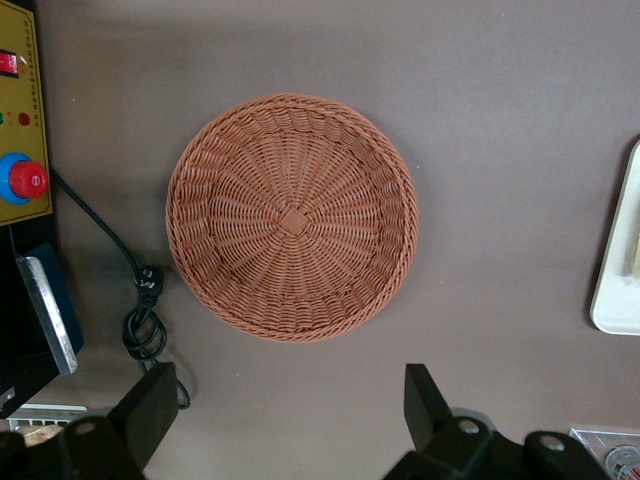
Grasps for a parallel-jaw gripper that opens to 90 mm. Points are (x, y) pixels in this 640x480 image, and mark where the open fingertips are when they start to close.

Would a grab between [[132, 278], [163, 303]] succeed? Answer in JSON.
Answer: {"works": true}

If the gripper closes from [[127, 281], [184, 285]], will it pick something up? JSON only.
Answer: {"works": false, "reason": "off_balance"}

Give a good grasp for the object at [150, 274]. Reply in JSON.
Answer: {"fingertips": [[129, 289], [174, 301]]}

